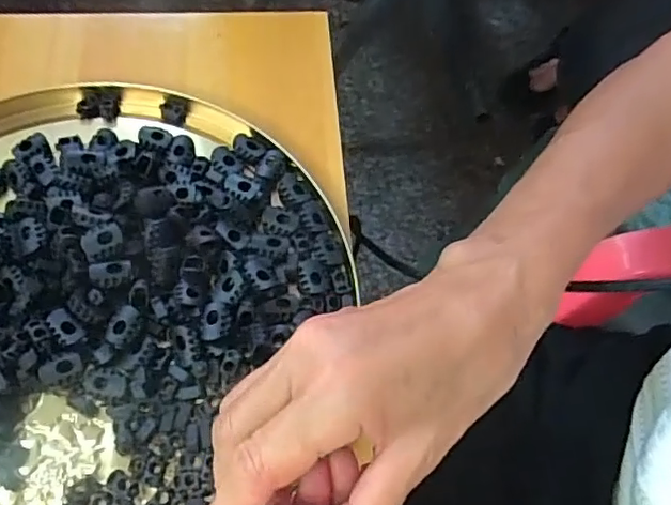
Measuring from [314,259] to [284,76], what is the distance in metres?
0.144

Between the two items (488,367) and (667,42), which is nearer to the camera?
(488,367)

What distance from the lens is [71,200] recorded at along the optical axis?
338 millimetres

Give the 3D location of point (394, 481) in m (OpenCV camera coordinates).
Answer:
(0.022, 0.085, 0.220)

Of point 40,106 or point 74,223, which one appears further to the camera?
point 40,106

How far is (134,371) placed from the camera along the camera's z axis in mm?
308

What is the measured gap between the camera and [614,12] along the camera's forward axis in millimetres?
1118

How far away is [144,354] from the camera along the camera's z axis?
312mm

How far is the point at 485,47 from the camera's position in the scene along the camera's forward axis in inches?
44.69

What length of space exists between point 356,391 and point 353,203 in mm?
790

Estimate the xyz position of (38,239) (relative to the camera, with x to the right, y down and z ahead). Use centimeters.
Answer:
(-15.8, -0.7, 31.8)

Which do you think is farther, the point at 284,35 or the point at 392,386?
the point at 284,35

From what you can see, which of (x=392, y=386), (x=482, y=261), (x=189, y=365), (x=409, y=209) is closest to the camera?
(x=392, y=386)

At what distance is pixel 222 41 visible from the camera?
432 mm

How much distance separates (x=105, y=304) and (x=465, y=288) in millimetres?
188

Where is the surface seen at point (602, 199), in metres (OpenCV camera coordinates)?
(0.115, -0.022, 0.278)

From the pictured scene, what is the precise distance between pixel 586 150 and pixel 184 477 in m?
0.248

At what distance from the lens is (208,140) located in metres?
0.396

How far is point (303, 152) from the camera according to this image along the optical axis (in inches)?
16.12

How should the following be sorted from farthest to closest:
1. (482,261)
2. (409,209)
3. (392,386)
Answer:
(409,209) > (482,261) > (392,386)

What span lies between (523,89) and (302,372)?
102.7 centimetres

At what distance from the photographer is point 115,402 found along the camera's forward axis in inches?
11.93

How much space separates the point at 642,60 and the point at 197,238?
0.252 m
